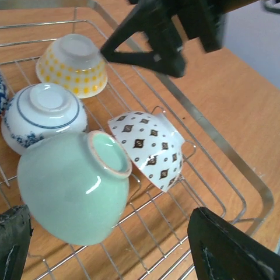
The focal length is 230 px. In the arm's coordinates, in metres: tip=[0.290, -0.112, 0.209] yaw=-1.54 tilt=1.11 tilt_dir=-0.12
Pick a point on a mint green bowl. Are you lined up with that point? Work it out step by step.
Mint green bowl: pixel (69, 192)
Going straight down, the gripper lands at: (57, 271)
Offset right in the picture ≈ -0.010 m (as if seen from straight overhead; perspective puts the point's pixel right of the landing spot)
Offset up in the picture ≈ 0.044 m
Picture right, in the arm's axes = (cos(yaw), sin(yaw)) = (cos(-1.54), sin(-1.54)) = (0.031, -1.000)
Picture up, in the arm's axes = (-sin(yaw), cos(yaw)) = (1.000, 0.031)
Move = offset right * picture right + offset up * picture up = -0.010 * (0.031, -1.000) + 0.044 * (1.000, 0.031) = (0.044, 0.011) m
Goal = tip + move = (0.290, -0.112) + (0.044, 0.011) = (0.334, -0.101) m
Distance to move = sqrt(0.044^2 + 0.011^2) = 0.045 m
Lined up (within 0.02 m)? 0.045 >= 0.02, so no
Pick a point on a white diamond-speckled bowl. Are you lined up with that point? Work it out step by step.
White diamond-speckled bowl: pixel (150, 149)
Going straight down, the gripper lands at: (57, 271)
Offset right in the picture ≈ 0.070 m
Offset up in the picture ≈ 0.107 m
Picture right, in the arm's axes = (cos(yaw), sin(yaw)) = (cos(-1.54), sin(-1.54)) = (0.031, -1.000)
Picture up, in the arm's axes = (-sin(yaw), cos(yaw)) = (1.000, 0.031)
Move = offset right * picture right + offset up * picture up = 0.070 * (0.031, -1.000) + 0.107 * (1.000, 0.031) = (0.109, -0.067) m
Goal = tip + move = (0.290, -0.112) + (0.109, -0.067) = (0.399, -0.179) m
Distance to move = sqrt(0.109^2 + (-0.067)^2) = 0.128 m
Lined up (within 0.02 m)? 0.128 >= 0.02, so no
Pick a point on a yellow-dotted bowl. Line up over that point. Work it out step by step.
Yellow-dotted bowl: pixel (73, 67)
Going straight down, the gripper lands at: (57, 271)
Offset right in the picture ≈ -0.023 m (as if seen from straight overhead; perspective puts the point's pixel right of the landing spot)
Offset up in the picture ≈ 0.257 m
Picture right, in the arm's axes = (cos(yaw), sin(yaw)) = (cos(-1.54), sin(-1.54)) = (0.031, -1.000)
Picture up, in the arm's axes = (-sin(yaw), cos(yaw)) = (1.000, 0.031)
Move = offset right * picture right + offset up * picture up = -0.023 * (0.031, -1.000) + 0.257 * (1.000, 0.031) = (0.256, 0.031) m
Goal = tip + move = (0.290, -0.112) + (0.256, 0.031) = (0.546, -0.081) m
Distance to move = sqrt(0.256^2 + 0.031^2) = 0.258 m
Lined up before the move (within 0.02 m)? 0.258 >= 0.02, so no
